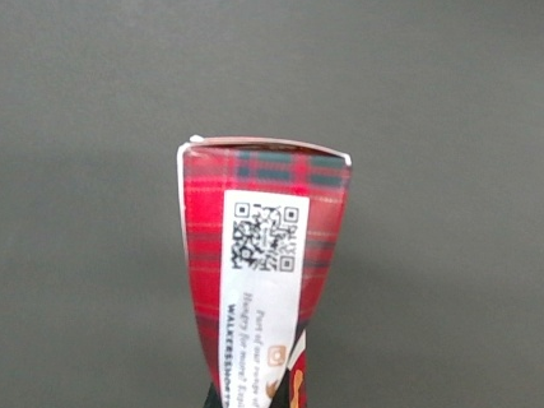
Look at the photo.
From the camera's viewpoint, the farther of the spot at pixel 250,211 and the spot at pixel 284,74 is the spot at pixel 284,74.
The camera is separated from the spot at pixel 510,180 by 0.314m.
In this image, the depth of the spot at pixel 413,366 is roughly 0.323m.
The spot at pixel 233,37 has a depth from the camera of 0.290m.
The spot at pixel 94,291 appears at a camera distance of 0.300m.
As the crow flies, the spot at pixel 233,37 to the spot at pixel 284,74 is 0.036m.
The camera sees the spot at pixel 522,68 at a depth of 0.307m.
